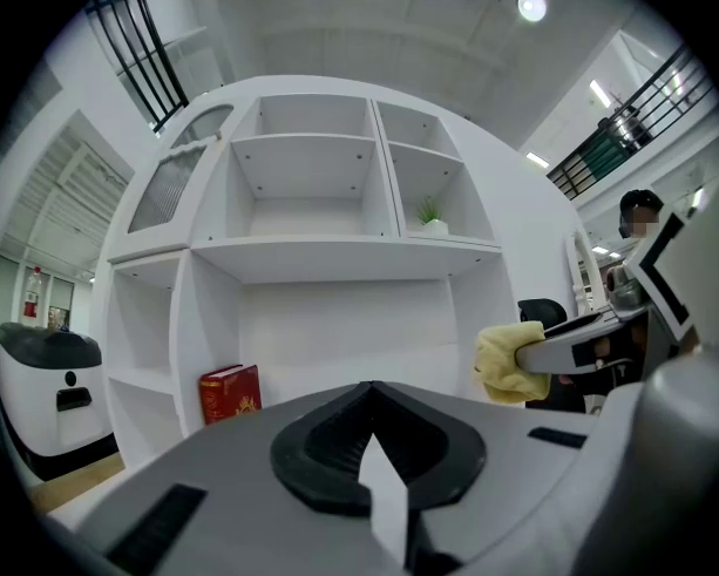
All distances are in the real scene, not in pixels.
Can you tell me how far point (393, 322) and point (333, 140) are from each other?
55.5 centimetres

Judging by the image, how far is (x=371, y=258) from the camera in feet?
1.28

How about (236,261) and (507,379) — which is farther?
(236,261)

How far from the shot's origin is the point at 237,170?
39.9 centimetres

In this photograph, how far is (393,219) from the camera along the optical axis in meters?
0.34

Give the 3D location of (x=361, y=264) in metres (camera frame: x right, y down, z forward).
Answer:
(0.005, -0.056, 0.423)

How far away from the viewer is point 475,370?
0.16 metres

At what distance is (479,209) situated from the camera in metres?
0.42

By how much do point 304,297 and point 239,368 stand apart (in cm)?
26.9

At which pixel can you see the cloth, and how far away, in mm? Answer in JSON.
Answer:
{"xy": [506, 361], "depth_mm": 132}

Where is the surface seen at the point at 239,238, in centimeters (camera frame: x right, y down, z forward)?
(-21.4, -8.8, 28.0)

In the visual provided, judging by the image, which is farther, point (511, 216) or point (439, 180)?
point (511, 216)

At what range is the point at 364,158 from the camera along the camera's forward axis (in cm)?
45.1

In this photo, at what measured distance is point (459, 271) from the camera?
522 millimetres

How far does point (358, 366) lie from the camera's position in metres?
0.51

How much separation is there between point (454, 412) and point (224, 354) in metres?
0.47

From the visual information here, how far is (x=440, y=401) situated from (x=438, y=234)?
0.35 meters

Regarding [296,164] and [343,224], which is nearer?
[296,164]
